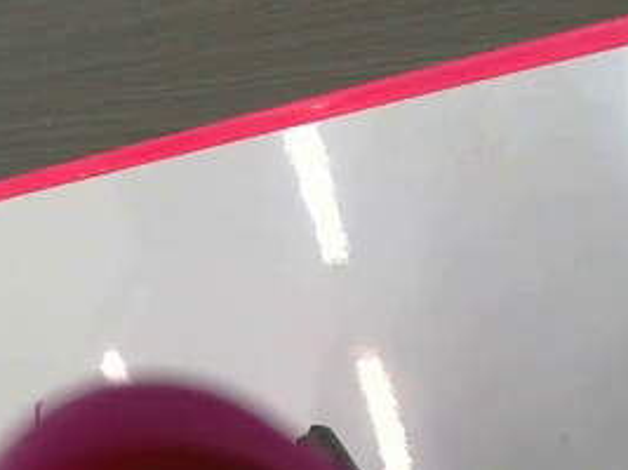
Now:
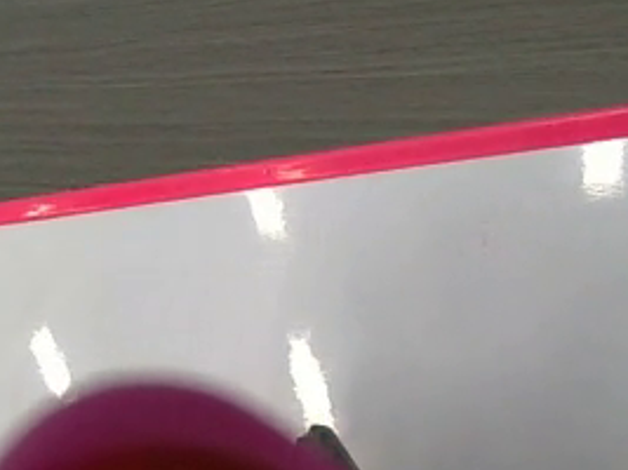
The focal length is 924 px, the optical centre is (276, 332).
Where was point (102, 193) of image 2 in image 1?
[151, 148]
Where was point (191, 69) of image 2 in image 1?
[246, 73]
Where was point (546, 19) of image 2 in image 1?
[577, 3]
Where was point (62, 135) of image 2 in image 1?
[128, 141]
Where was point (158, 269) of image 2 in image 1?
[201, 210]
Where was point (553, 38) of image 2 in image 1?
[584, 19]
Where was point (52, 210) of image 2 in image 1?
[109, 167]
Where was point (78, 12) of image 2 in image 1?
[141, 29]
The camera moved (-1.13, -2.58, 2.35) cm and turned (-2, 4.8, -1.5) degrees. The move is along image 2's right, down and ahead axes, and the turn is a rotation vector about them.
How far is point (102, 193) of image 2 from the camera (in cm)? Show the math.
Same point in image 1: (151, 148)
Lens distortion: small
With the camera's turn undone = (151, 148) rotated by (2, -4.8, 1.5) degrees = (75, 107)
Shift in y = 107 - 193 = -86 px
Pixels from centre = 107 - 332 = -225 px
Depth = (focal length * move down - pixels from centre * move ahead) / shift = (924 * (-2.58) - (-225) * 2.35) / (-86) = (-2383.92 - (-528.75)) / (-86) = -1855.17 / (-86) = 21.6 cm
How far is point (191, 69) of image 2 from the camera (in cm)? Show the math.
Same point in image 1: (246, 73)
Lens distortion: small
With the camera's turn undone = (246, 73) rotated by (2, -4.8, 1.5) degrees = (175, 34)
Shift in y = 34 - 69 = -35 px
Pixels from centre = 34 - 332 = -298 px
Depth = (focal length * move down - pixels from centre * move ahead) / shift = (924 * (-2.58) - (-298) * 2.35) / (-35) = (-2383.92 - (-700.3)) / (-35) = -1683.62 / (-35) = 48.1 cm
